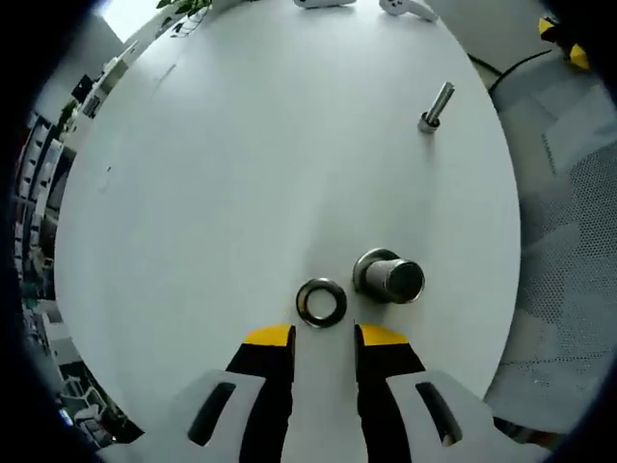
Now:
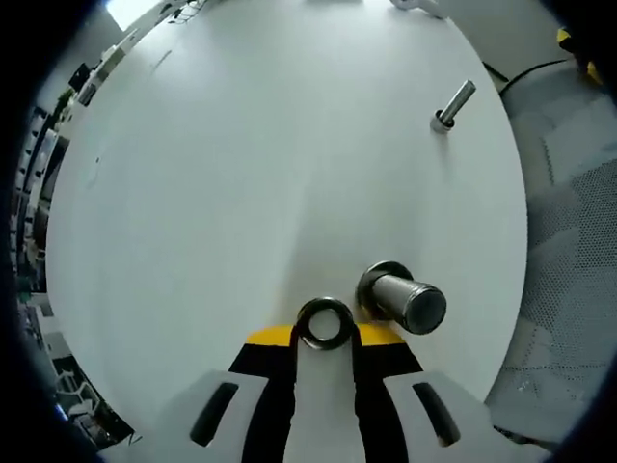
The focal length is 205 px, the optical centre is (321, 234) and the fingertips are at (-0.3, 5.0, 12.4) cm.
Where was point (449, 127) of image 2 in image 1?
[435, 127]
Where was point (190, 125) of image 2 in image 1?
[198, 135]
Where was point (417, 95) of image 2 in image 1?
[406, 99]
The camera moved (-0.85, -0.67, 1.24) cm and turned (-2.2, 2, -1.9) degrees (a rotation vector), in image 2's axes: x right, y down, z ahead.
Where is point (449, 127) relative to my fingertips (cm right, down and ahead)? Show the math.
Same point in image 1: (435, 127)
Lens distortion: too large to triangulate
Depth by eye ≈ 13.1 cm
Right of the camera ≈ 10.9 cm
Down from the camera ≈ -9.1 cm
Offset = (right, down, depth) − fingertips = (10.9, -9.1, 13.1) − (-0.3, 5.0, 12.4) = (11.2, -14.1, 0.7) cm
Between the fingers? no
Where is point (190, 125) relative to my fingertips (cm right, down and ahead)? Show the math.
Same point in image 1: (198, 135)
Lens distortion: too large to triangulate
Depth by eye ≈ 15.1 cm
Right of the camera ≈ -13.1 cm
Down from the camera ≈ -10.8 cm
Offset = (right, down, depth) − fingertips = (-13.1, -10.8, 15.1) − (-0.3, 5.0, 12.4) = (-12.8, -15.8, 2.7) cm
Between the fingers? no
